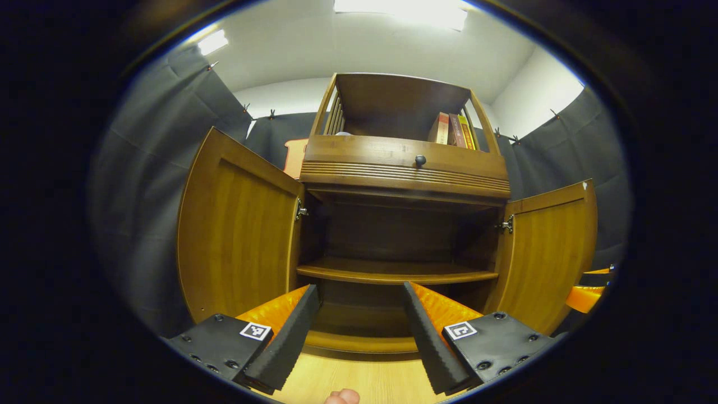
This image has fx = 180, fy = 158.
Operator: Work out how far the cabinet seen at (404, 168) is from the camera's viewpoint. [cm] Digits only.
Robot: 40.6
Operator: How far does the camera sit from the point at (283, 179) in cm? Digits only.
Robot: 33.3
Operator: What's the range from the camera to the point at (311, 193) in cm? Digits only.
Robot: 45.4
